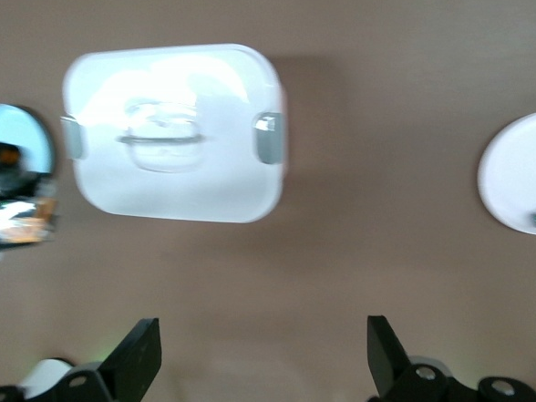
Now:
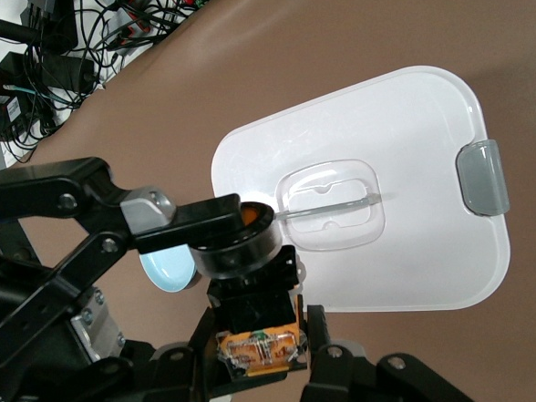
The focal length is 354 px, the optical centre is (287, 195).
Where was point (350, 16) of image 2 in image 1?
out of view
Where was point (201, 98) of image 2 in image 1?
[62, 2]
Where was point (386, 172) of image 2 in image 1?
[208, 120]
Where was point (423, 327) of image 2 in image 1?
[236, 237]
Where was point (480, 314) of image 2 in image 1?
[274, 230]
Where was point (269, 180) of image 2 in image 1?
[119, 107]
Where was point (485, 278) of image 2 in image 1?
[260, 204]
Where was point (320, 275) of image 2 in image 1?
[152, 189]
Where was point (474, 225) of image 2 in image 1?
[258, 168]
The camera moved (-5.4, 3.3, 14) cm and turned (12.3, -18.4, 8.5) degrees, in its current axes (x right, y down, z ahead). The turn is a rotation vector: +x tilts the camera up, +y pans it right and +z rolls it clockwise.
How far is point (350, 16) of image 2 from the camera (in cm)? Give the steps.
In image 1: out of view, so can't triangulate
Estimated depth ≈ 51.0 cm
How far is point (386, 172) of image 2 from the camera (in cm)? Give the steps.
In image 1: (208, 120)
Lens distortion: small
Without the rotation = (208, 120) rotated by (-12.3, 18.4, -8.5) degrees = (319, 202)
Parallax in x = 319 − 386 = -67 px
Pixels from centre = 319 − 287 = 32 px
Depth = (focal length × move right − pixels from centre × move ahead) ÷ parallax = (354 × (-5.4) − 32 × 14) ÷ (-67) = (-1911.6 − 448) ÷ (-67) = -2359.6 ÷ (-67) = 35.2 cm
